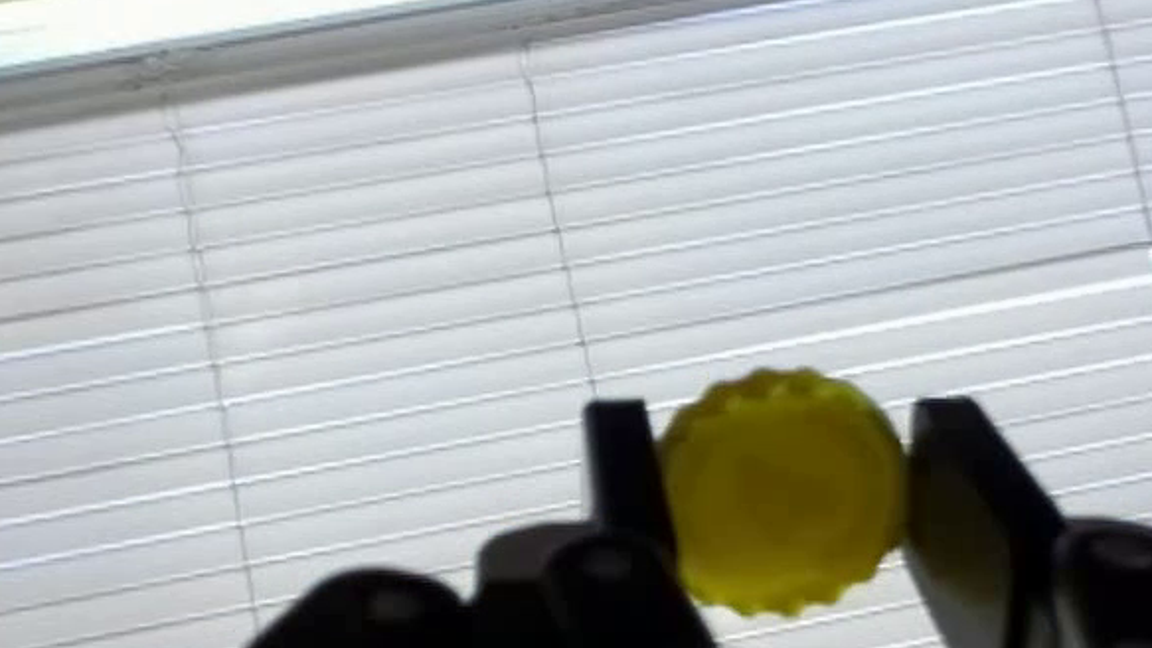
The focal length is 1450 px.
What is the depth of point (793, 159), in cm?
78.2
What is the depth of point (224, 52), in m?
0.76
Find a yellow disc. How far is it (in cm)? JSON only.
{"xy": [779, 451], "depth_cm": 16.0}
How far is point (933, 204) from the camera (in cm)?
78.4
